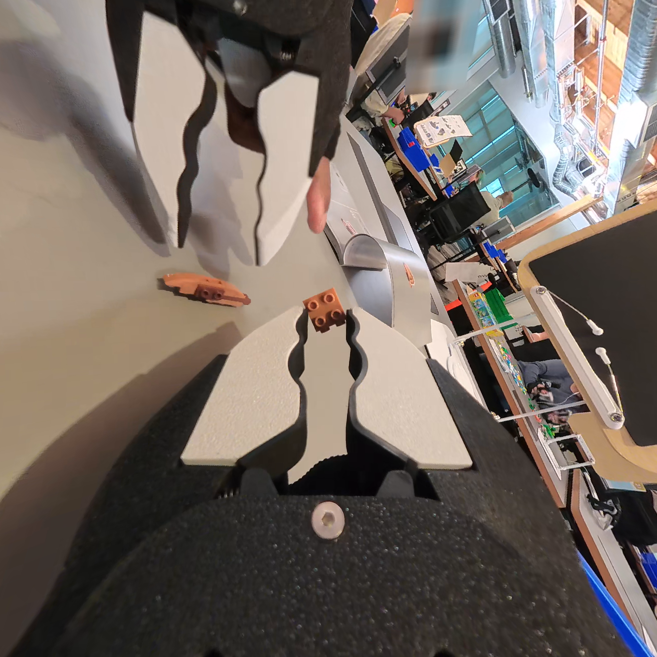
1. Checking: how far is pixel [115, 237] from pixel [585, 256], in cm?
About 57.5cm.
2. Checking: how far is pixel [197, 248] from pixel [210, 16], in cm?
About 11.1cm.
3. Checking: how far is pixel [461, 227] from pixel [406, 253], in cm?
About 381.1cm.
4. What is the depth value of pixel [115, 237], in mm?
About 149mm.
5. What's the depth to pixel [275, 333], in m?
About 0.106m.
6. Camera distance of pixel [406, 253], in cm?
About 35.7cm.
